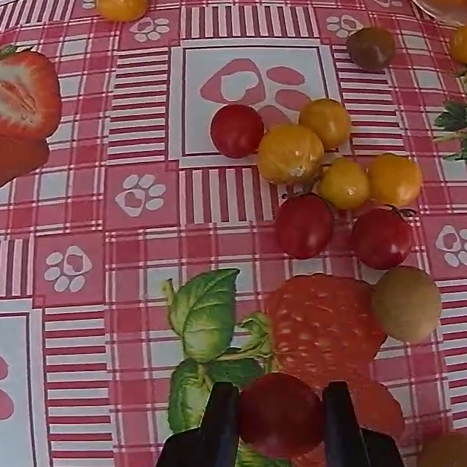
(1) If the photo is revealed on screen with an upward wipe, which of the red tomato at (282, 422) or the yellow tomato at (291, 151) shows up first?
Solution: the red tomato
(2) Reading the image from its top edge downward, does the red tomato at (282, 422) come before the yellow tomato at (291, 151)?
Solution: no
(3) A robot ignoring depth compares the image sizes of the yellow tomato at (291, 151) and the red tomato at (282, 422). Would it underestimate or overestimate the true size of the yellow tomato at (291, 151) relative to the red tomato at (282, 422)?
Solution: underestimate
